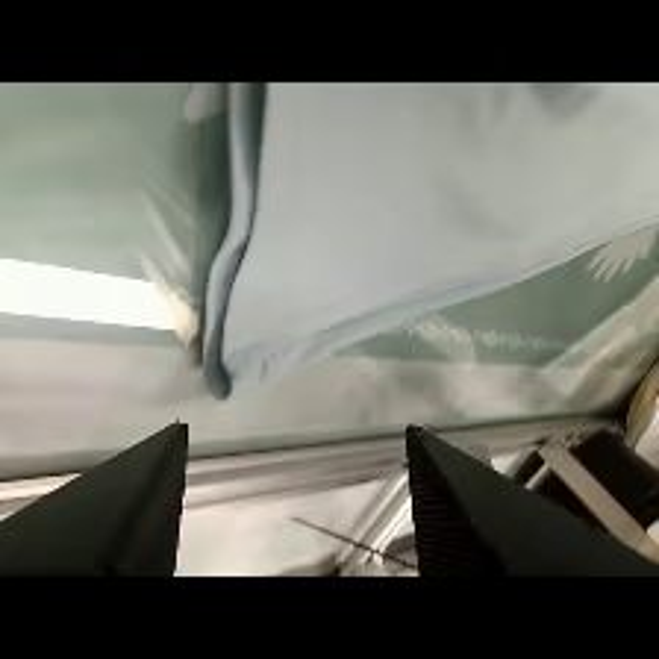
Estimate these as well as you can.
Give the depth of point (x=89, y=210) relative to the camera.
About 7.6 in from the camera.
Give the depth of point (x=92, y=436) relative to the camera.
About 9.9 in from the camera.
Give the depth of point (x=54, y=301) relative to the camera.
About 8.1 in from the camera.
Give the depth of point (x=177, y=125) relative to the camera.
About 7.6 in from the camera.
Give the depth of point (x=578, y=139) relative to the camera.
About 13.1 in from the camera.
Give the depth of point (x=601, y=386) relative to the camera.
About 24.6 in from the camera.
